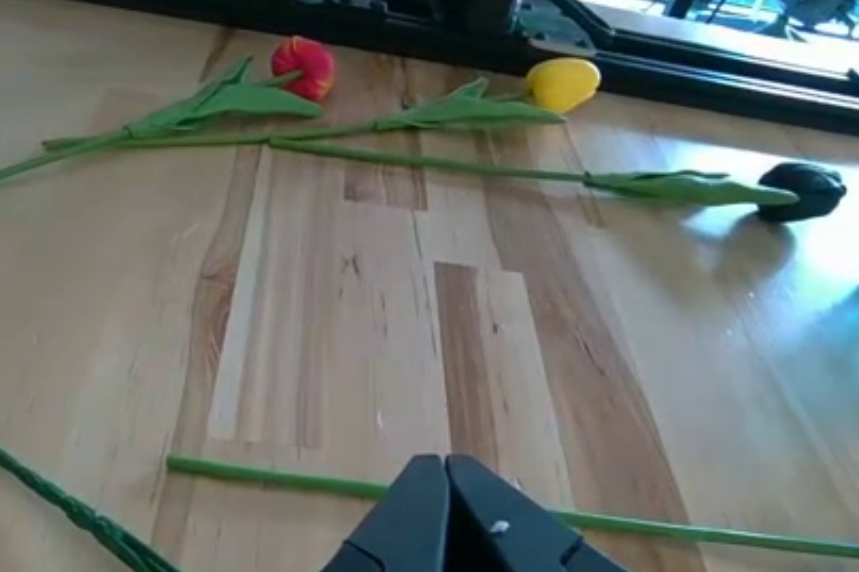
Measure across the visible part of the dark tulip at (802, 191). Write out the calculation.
Physical span ≈ 3.3 cm
Endpoints: (802, 162), (802, 220)
Apparent span = 220 − 162 = 58 px
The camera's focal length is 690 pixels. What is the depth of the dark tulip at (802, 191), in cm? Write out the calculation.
Depth = focal length × physical span / apparent span = 690 × 3.3 / 58 = 39.3 cm
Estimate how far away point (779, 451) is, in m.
0.285
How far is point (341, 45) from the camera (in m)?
0.470
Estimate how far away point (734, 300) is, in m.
0.352
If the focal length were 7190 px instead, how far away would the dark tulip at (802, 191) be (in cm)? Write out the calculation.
Depth = focal length × physical span / apparent span = 7190 × 3.3 / 58 = 409.1 cm
